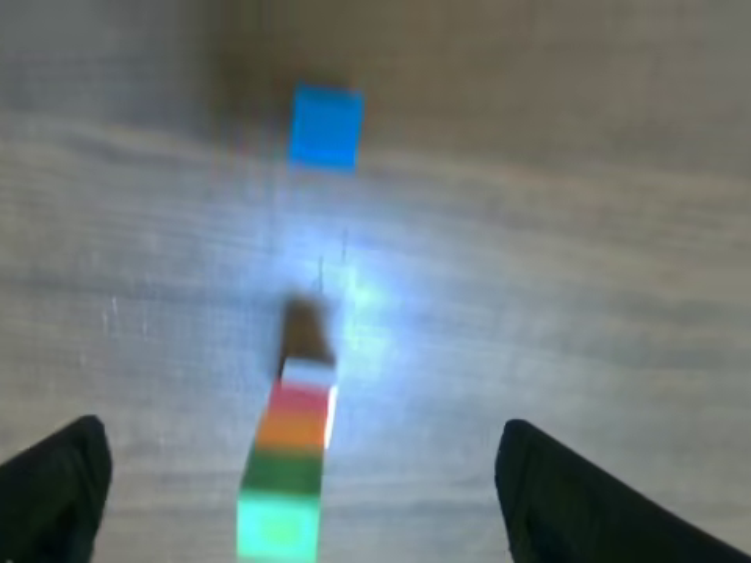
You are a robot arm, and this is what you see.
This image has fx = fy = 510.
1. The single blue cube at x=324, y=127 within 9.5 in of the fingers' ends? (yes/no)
yes
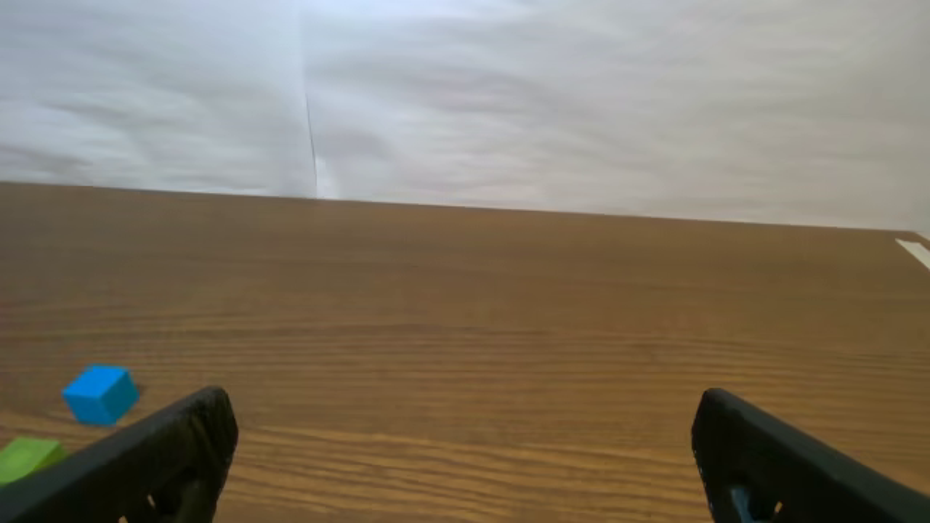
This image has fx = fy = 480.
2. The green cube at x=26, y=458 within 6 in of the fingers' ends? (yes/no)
no
